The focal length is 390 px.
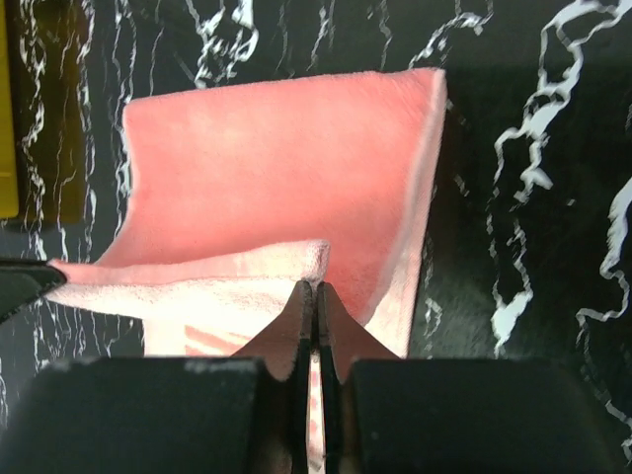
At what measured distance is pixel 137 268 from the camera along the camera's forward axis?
243 mm

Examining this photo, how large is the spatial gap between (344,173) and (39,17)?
1.262 ft

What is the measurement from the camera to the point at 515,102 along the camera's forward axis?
0.596 ft

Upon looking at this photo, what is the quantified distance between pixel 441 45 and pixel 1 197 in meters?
0.481

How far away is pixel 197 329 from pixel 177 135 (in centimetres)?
14.1

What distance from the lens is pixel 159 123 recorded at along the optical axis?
0.284 metres

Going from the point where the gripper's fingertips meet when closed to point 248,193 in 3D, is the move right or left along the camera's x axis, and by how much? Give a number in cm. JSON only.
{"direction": "left", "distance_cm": 4.4}

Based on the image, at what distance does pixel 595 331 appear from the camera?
0.576 ft

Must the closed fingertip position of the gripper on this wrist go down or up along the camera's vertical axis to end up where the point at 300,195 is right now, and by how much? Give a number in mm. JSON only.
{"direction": "up", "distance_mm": 47}

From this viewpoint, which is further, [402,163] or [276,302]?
[402,163]

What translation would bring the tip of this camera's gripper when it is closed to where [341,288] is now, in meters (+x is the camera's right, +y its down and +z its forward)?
(0.012, 0.003, 0.036)

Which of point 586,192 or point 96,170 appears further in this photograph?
point 96,170

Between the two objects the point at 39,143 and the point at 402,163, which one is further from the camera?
the point at 39,143

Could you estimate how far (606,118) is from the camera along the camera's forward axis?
6.49 inches

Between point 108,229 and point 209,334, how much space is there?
0.168m

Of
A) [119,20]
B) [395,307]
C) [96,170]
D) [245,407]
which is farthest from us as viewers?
[96,170]

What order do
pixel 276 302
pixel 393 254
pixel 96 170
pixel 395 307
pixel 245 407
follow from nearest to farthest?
pixel 245 407 → pixel 276 302 → pixel 393 254 → pixel 395 307 → pixel 96 170

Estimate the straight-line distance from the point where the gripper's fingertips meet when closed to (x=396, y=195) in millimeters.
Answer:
85

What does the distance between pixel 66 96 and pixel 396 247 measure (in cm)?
36.7

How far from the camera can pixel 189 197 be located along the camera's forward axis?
0.272m

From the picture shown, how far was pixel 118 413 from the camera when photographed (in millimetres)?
31

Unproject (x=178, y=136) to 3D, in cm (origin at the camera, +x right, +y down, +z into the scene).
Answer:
(-10.1, -7.5, 27.6)

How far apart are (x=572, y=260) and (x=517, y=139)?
0.062 metres

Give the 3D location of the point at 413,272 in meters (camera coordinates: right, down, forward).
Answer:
(0.051, 0.017, 0.213)

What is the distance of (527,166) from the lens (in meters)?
0.182

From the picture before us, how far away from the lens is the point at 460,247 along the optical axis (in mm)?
202

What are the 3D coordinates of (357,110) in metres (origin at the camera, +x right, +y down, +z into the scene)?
(0.021, -0.072, 0.211)
